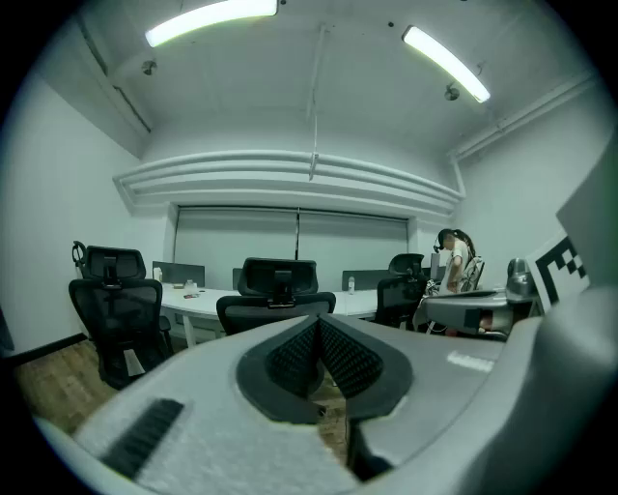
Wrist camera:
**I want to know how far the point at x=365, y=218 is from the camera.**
About 1.96 metres

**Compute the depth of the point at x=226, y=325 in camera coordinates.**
About 0.52 metres

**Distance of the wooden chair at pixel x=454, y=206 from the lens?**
I can't spot any wooden chair.

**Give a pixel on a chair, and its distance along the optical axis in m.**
x=278, y=291, 0.49 metres

